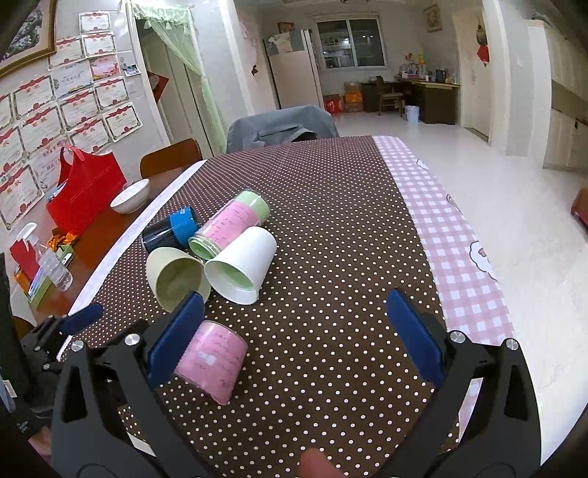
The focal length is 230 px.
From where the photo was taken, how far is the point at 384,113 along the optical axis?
383.2 cm

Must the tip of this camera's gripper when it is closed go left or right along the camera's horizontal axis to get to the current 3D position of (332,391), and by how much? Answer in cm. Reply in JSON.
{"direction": "right", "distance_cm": 3.4}

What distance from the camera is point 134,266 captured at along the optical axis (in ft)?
1.239

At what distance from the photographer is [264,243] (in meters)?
0.287

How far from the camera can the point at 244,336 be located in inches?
9.30

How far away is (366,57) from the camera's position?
3.622 meters

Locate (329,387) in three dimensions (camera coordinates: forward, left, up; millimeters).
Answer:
(174, -33, -151)

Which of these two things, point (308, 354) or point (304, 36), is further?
point (304, 36)

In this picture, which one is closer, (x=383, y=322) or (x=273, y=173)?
(x=383, y=322)

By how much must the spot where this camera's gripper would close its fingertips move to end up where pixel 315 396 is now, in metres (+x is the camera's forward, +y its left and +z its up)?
(0.040, -0.018, -0.121)

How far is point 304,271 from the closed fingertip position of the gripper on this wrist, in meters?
0.169

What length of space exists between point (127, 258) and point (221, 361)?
0.394 m

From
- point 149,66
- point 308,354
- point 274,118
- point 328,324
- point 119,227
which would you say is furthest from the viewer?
point 149,66

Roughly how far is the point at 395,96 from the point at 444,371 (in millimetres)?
4689

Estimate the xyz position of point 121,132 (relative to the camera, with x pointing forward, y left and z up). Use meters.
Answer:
(1.006, 1.076, 0.591)

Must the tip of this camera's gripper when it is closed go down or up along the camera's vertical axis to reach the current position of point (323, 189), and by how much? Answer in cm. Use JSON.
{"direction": "up", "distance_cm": 11.3}

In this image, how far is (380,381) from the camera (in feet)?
0.544

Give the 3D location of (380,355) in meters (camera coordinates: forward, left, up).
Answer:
(0.187, -0.084, -0.126)

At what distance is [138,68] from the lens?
1019 mm

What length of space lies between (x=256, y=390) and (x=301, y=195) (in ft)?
1.166

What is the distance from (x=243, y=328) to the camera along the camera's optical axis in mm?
244

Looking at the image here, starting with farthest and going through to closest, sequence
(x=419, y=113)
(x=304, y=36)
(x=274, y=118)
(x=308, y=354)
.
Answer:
(x=419, y=113), (x=304, y=36), (x=274, y=118), (x=308, y=354)

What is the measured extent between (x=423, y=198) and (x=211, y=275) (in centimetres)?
37.5

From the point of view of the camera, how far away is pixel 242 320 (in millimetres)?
254

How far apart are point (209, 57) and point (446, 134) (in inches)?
128.97

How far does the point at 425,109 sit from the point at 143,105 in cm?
384.9

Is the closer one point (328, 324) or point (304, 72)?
point (328, 324)
